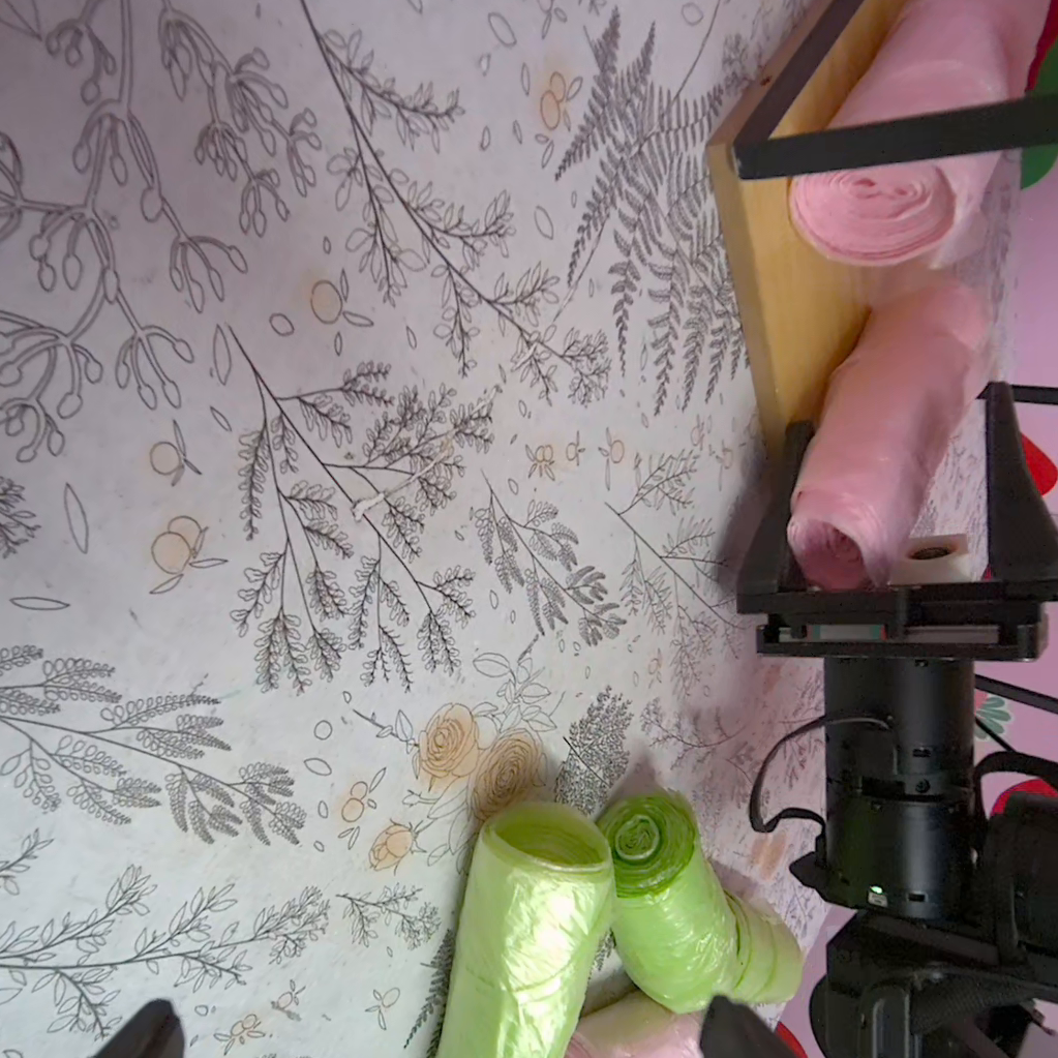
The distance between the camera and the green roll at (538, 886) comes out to 241 mm.
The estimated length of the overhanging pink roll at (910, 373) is 149 mm.
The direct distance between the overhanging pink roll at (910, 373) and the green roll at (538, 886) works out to 258 mm.
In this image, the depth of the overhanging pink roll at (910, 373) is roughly 299 mm.
